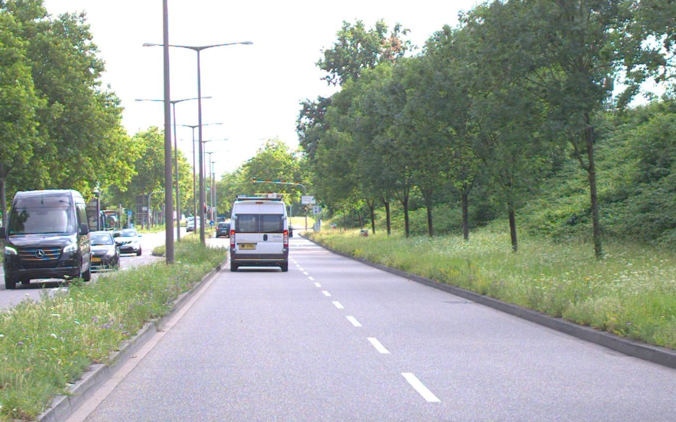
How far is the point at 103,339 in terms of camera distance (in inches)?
695

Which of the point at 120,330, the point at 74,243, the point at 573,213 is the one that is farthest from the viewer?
the point at 573,213

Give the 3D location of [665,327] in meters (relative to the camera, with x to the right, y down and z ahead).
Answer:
(4.13, 1.46, 21.66)

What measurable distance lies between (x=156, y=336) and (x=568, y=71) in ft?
96.1

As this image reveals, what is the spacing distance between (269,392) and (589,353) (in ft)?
22.1

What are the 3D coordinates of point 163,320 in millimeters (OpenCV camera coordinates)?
(-2446, 1532, 24148)

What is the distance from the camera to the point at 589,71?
4612 cm

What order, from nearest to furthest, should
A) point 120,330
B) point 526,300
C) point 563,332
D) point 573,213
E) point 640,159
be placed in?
1. point 120,330
2. point 563,332
3. point 526,300
4. point 573,213
5. point 640,159

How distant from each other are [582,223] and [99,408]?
49.7m

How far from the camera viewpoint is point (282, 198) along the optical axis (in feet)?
197

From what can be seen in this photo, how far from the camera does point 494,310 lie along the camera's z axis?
3116 centimetres

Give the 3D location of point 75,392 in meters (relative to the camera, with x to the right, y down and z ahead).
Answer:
(-2.06, 1.41, 13.44)

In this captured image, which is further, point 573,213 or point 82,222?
point 573,213

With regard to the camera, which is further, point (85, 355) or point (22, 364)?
point (85, 355)

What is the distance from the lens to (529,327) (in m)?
26.7

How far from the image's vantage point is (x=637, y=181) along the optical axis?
6446 centimetres

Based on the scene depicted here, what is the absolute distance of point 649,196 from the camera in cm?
5948

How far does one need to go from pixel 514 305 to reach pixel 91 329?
50.8 feet

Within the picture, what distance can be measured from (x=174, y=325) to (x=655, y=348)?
7450 millimetres

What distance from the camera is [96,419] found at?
1375cm

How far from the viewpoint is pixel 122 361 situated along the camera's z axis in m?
17.6

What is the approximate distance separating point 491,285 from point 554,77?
11.3 metres

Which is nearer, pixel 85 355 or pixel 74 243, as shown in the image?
pixel 85 355
